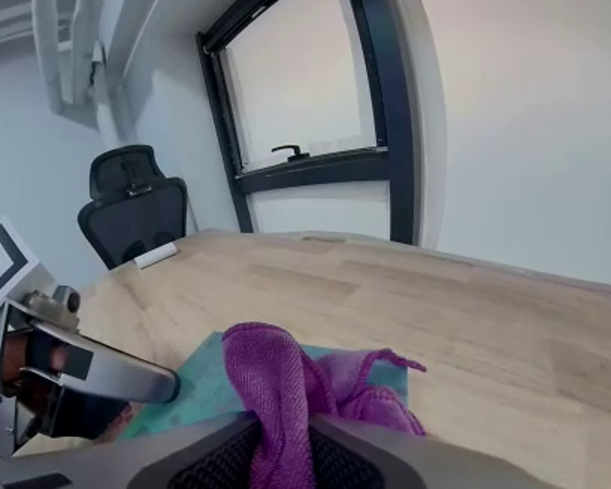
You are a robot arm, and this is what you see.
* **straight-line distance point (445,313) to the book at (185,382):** 0.261 m
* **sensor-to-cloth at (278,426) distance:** 0.078 m
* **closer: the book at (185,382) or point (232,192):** the book at (185,382)
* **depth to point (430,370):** 0.155 m
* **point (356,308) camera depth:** 0.254 m
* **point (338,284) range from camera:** 0.314 m
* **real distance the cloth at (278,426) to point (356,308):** 0.190 m
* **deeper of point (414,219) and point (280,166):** point (280,166)
